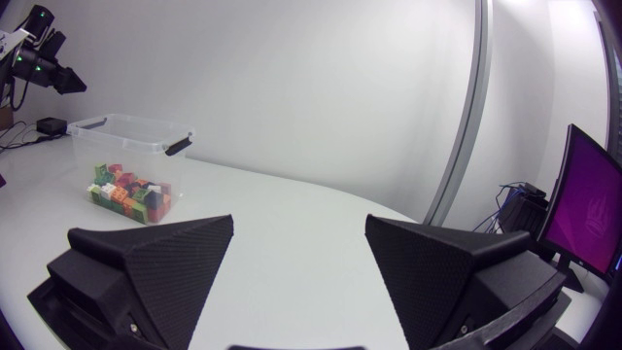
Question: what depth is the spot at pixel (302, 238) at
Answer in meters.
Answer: 0.464 m

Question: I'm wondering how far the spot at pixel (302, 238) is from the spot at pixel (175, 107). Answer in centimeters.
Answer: 63.3 cm

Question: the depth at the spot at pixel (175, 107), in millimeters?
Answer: 692 mm

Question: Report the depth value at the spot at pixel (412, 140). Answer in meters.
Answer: 0.786 m

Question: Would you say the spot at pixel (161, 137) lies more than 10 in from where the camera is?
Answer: yes

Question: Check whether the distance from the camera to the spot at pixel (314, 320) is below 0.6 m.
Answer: yes

